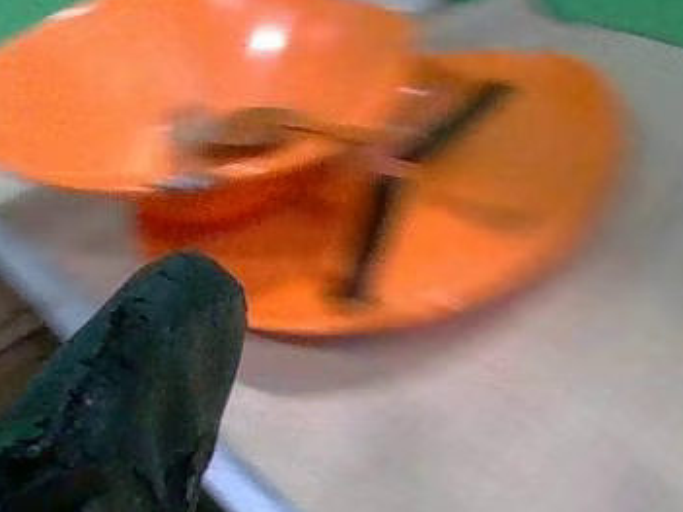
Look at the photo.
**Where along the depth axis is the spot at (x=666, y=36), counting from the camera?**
Roughly 421 millimeters.

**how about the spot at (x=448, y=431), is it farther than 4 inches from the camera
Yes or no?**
yes

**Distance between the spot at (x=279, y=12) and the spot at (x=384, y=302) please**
Looks like 190 millimeters.

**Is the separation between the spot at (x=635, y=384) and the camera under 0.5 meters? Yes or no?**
yes

